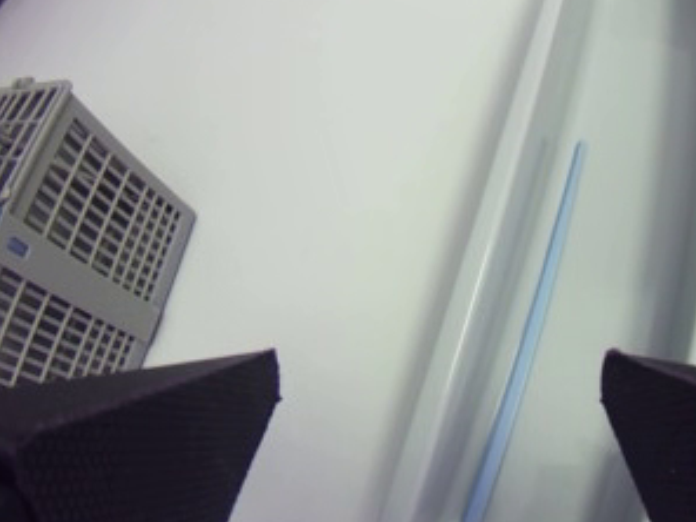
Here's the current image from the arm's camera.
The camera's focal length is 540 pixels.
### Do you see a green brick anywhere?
no

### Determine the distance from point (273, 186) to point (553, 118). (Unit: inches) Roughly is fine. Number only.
6

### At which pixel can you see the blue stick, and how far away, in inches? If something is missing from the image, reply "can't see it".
(527, 339), 8 inches

